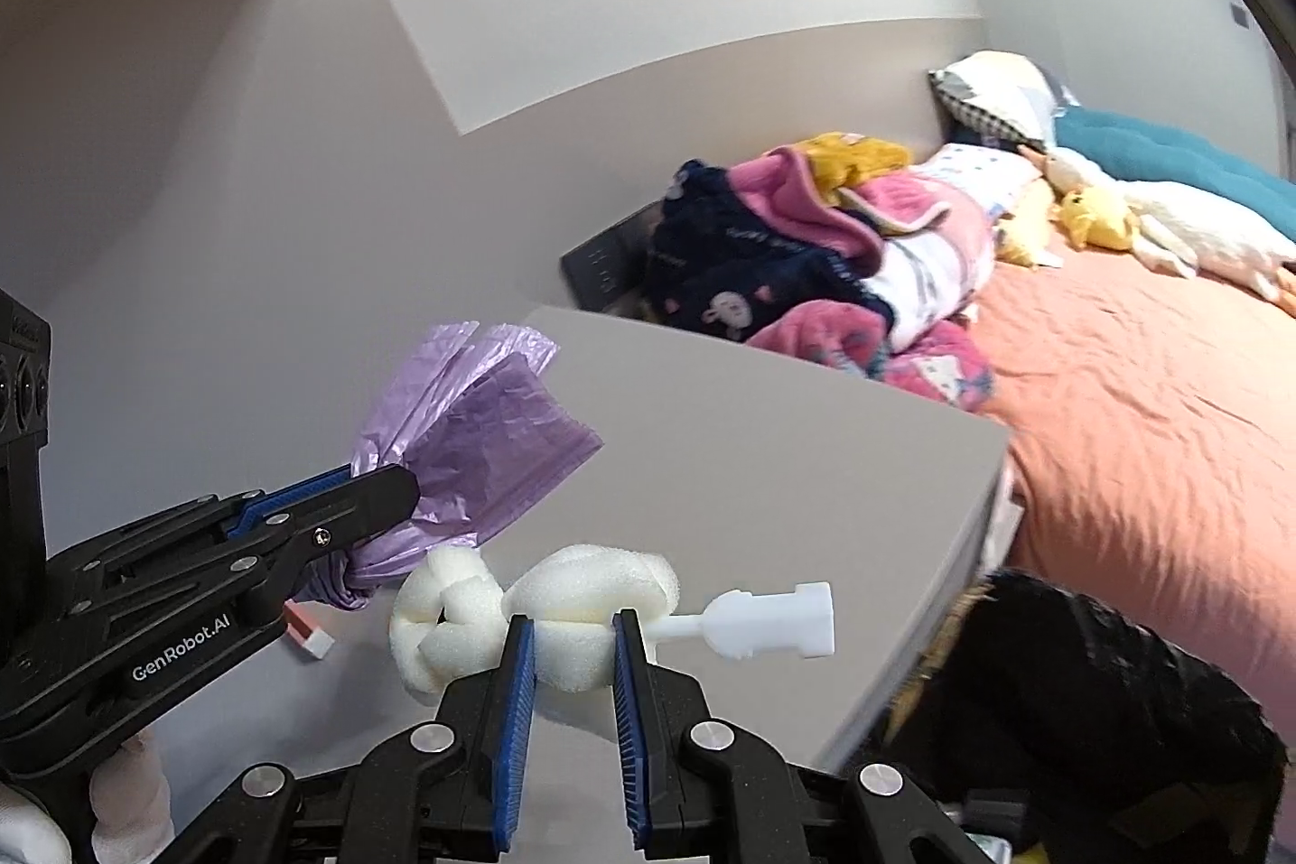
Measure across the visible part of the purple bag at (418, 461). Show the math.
Actual size ~ 5.9 cm
Opposite edges: (375, 408), (483, 542)
Size in the image = sqrt((483 - 375)**2 + (542 - 408)**2) = 172 px
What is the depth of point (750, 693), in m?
0.23
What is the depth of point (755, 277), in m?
0.51
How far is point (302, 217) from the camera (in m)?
0.42
